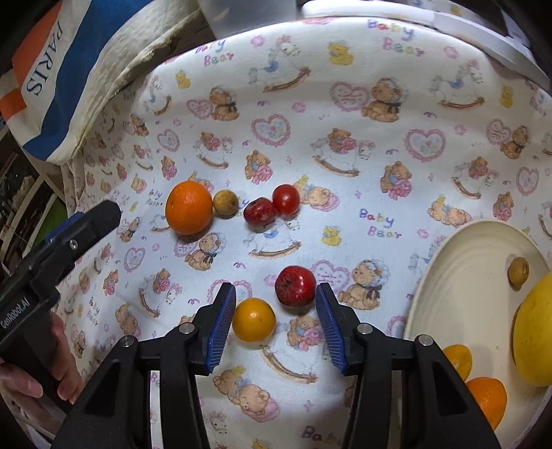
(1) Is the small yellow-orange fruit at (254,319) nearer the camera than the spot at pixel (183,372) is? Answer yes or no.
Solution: no
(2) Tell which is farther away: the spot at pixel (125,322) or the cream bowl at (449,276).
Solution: spot at pixel (125,322)
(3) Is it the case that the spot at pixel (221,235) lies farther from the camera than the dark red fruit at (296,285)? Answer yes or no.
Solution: yes
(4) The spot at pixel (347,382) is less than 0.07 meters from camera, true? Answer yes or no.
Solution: no
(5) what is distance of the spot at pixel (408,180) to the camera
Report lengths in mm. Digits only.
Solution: 157
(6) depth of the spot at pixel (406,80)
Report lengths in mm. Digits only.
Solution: 94
